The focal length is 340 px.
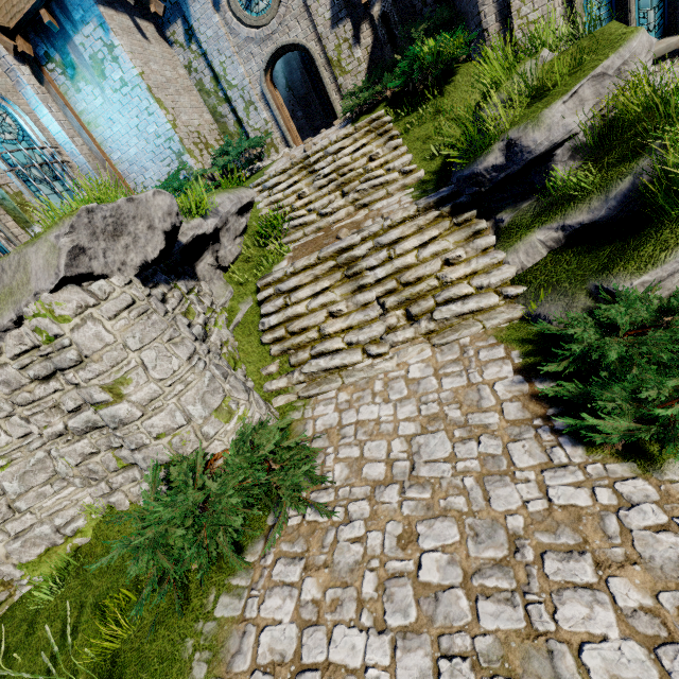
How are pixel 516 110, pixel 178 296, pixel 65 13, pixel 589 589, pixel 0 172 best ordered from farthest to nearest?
pixel 65 13 > pixel 0 172 > pixel 178 296 > pixel 516 110 > pixel 589 589

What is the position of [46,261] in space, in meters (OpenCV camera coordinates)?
(-3.84, -1.02, 4.45)

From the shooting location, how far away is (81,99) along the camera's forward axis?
35.3ft

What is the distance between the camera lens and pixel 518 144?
535cm

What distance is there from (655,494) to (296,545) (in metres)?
3.66

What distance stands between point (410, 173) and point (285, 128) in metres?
7.07

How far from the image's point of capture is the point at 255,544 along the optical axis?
4.24 m

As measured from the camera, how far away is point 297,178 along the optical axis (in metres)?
9.79

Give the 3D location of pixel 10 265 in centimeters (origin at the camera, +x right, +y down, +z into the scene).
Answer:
(-465, -104, 479)

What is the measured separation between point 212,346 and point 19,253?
2.98 m

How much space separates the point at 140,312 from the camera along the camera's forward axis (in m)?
4.82

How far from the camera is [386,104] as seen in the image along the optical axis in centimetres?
1020

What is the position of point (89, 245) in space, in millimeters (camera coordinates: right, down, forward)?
(-3409, -1281, 4633)

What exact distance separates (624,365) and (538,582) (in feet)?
7.98

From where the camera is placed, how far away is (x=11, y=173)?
888cm

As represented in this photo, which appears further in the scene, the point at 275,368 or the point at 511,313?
the point at 275,368

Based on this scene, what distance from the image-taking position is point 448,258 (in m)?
6.20

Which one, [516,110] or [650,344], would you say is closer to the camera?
[650,344]

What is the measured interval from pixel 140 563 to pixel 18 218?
964cm

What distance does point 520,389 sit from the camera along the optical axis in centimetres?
450

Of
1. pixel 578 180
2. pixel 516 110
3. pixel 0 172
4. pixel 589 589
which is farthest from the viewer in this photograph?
pixel 0 172

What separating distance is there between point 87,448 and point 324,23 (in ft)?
44.7
